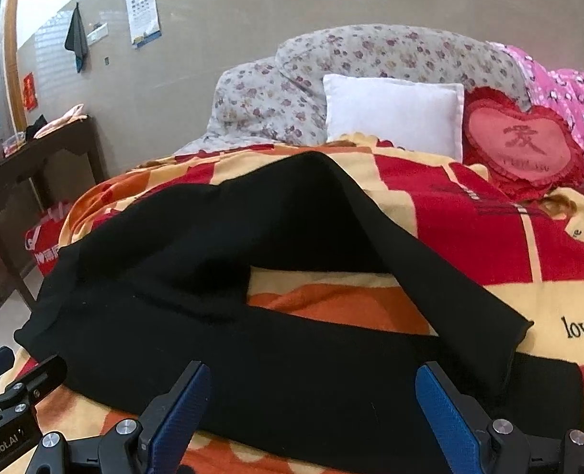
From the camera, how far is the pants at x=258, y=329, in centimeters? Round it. 23
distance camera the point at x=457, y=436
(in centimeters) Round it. 6
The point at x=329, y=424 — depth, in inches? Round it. 6
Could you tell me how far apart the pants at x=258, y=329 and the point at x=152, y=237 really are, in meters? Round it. 0.17
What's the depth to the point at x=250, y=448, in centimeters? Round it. 15
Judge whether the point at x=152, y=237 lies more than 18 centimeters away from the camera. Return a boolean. true
